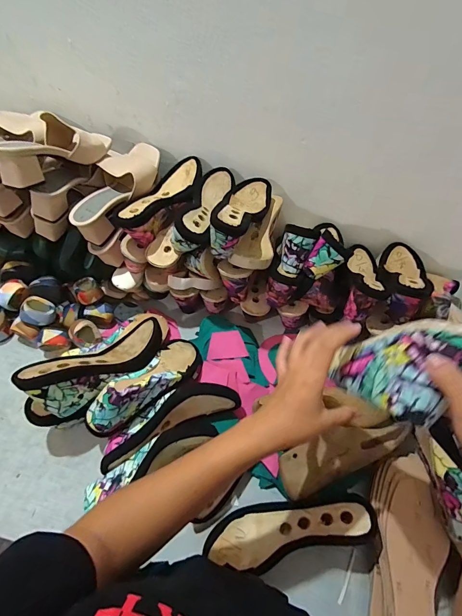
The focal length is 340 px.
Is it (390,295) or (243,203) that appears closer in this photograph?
(390,295)

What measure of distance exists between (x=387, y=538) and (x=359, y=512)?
2.34 inches

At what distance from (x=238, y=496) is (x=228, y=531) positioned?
0.186 feet

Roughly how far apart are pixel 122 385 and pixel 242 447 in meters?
0.253

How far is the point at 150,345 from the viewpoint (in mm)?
593

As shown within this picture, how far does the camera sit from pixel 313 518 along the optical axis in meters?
0.478

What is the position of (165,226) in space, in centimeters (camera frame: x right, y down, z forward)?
(-12.8, -15.8, 65.7)

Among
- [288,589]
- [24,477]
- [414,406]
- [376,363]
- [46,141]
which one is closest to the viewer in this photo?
[414,406]

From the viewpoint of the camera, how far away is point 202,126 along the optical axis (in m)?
0.649

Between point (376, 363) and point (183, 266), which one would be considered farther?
point (183, 266)

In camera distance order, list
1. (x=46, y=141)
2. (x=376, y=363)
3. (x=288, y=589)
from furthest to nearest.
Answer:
(x=46, y=141) > (x=288, y=589) > (x=376, y=363)

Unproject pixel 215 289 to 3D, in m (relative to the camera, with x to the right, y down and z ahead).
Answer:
(-0.031, -0.037, 0.681)

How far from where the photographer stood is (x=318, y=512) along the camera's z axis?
480 mm

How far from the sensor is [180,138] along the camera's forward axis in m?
0.668

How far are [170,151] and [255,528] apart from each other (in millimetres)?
700

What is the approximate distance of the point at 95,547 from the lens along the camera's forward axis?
0.300 meters

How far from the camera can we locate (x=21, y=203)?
2.081 ft

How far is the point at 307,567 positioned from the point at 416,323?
0.414 m

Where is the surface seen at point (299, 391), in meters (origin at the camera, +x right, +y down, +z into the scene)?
(0.070, 0.085, 0.342)

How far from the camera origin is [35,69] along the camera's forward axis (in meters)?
0.644

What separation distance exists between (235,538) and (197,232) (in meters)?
0.465

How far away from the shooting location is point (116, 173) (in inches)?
24.43

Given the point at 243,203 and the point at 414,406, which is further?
the point at 243,203
